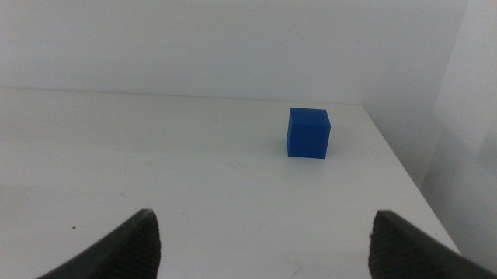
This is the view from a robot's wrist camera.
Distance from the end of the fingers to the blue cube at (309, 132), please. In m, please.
My estimate: 0.343m.
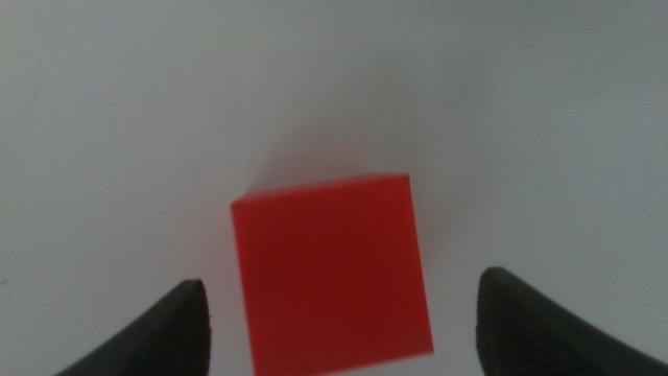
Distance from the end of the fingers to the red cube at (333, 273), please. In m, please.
My estimate: 0.023m.
